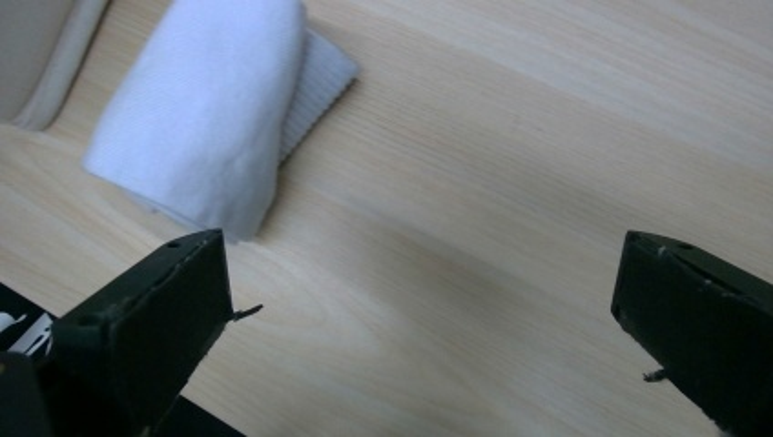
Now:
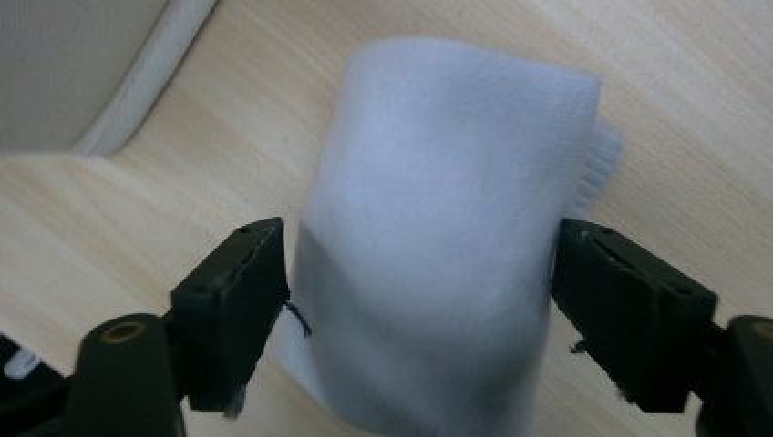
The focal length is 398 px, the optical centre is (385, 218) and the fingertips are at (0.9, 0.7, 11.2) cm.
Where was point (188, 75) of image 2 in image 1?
[90, 69]
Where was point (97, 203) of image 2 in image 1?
[39, 163]
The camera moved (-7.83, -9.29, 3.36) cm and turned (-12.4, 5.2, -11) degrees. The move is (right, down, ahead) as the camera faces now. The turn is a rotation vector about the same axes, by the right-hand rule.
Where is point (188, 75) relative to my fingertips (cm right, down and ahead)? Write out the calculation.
Same point in image 1: (90, 69)
Lens distortion: small
Corrected for the turn = (90, 69) rotated by (12.4, -5.2, 11) degrees = (34, -131)
Parallax in y = -131 − 75 = -206 px
Pixels from centre = -131 − 218 = -349 px
Depth = (focal length × move down − pixels from centre × move ahead) / parallax = (398 × (-9.29) − (-349) × 3.36) / (-206) = (-3697.42 − (-1172.64)) / (-206) = -2524.78 / (-206) = 12.3 cm
Right of the camera = (x − centre x) × depth / focal length = (188 − 385) × 12.3 / 398 = -6.1 cm
Down from the camera = (y − centre y) × depth / focal length = (75 − 218) × 12.3 / 398 = -4.4 cm
Offset = (right, down, depth) − fingertips = (-6.1, -4.4, 12.3) − (0.9, 0.7, 11.2) = (-7.0, -5.1, 1.1) cm
Would the fingertips close on that exact spot? no
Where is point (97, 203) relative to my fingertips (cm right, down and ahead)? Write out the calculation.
Same point in image 1: (39, 163)
Lens distortion: small
Corrected for the turn = (39, 163) rotated by (12.4, -5.2, 11) degrees = (-33, -21)
Parallax in y = -21 − 203 = -224 px
Pixels from centre = -21 − 218 = -239 px
Depth = (focal length × move down − pixels from centre × move ahead) / parallax = (398 × (-9.29) − (-239) × 3.36) / (-224) = (-3697.42 − (-803.04)) / (-224) = -2894.38 / (-224) = 12.9 cm
Right of the camera ≈ -9.5 cm
Down from the camera ≈ -0.5 cm
Offset = (right, down, depth) − fingertips = (-9.5, -0.5, 12.9) − (0.9, 0.7, 11.2) = (-10.4, -1.2, 1.7) cm
Would the fingertips close on that exact spot? no
